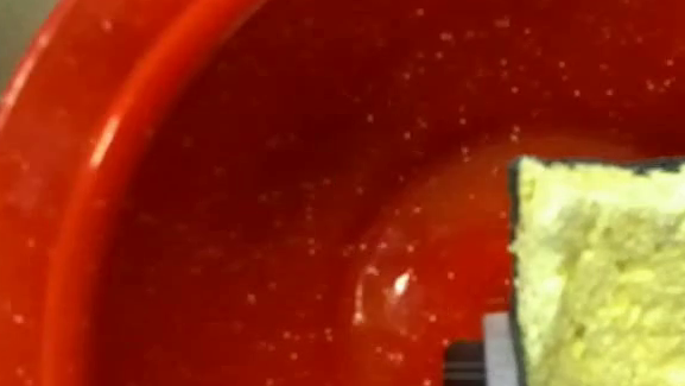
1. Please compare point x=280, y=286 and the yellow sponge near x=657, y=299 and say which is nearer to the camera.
the yellow sponge near x=657, y=299
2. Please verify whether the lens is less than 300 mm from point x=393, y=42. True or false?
true
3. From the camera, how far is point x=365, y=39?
approximately 162 mm
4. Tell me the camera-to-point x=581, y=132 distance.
approximately 180 mm
